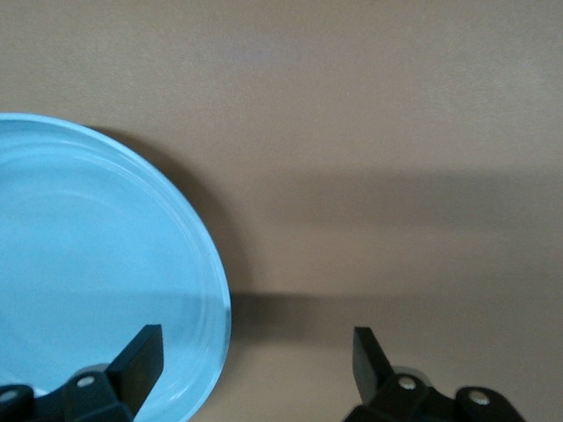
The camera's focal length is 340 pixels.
[request] does the tool need to go right to center on the blue plate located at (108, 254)
Options: Yes | No
[reply] No
[request] Based on the wrist camera image, which vertical direction must the end effector shift to point directly at the blue plate?
Options: up | down
[reply] up
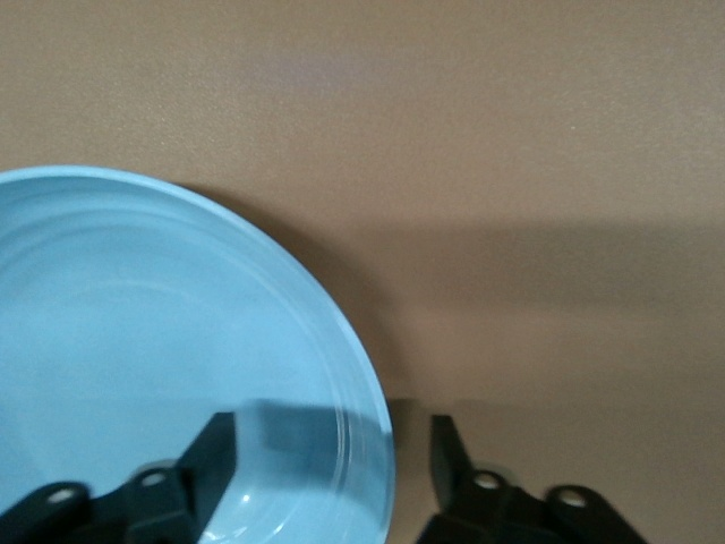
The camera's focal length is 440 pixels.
[request] does the tool need to go right to center on the blue plate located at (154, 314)
Options: No | Yes
[reply] No
[request] Based on the wrist camera image, which vertical direction must the end effector shift to point directly at the blue plate?
Options: up | down
[reply] up
